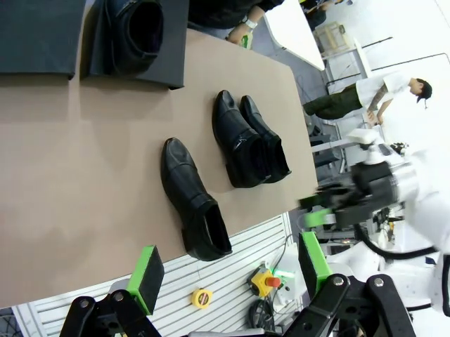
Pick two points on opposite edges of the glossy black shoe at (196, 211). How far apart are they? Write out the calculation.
Physical size ≈ 26.8 cm
Endpoints: (170, 138), (213, 259)
Apparent size = √((213 - 170)² + (259 - 138)²) = 128 px
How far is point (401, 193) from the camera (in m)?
0.385
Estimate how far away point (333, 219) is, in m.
0.400
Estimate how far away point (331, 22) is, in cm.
362.4
